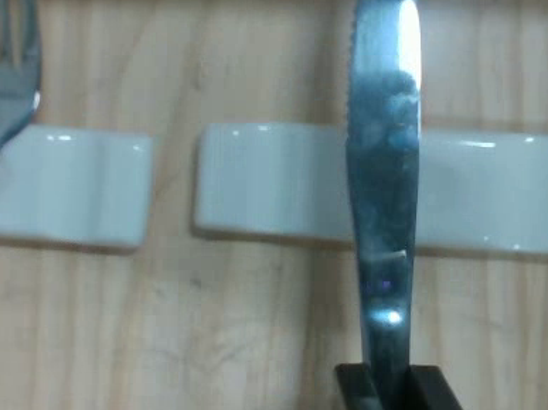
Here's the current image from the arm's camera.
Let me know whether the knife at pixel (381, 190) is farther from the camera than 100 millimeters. yep
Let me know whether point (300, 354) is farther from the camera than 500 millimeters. nope
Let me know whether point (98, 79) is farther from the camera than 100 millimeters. yep
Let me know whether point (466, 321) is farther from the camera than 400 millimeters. nope
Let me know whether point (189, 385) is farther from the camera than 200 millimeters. yep
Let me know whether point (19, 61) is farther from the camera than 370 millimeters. nope
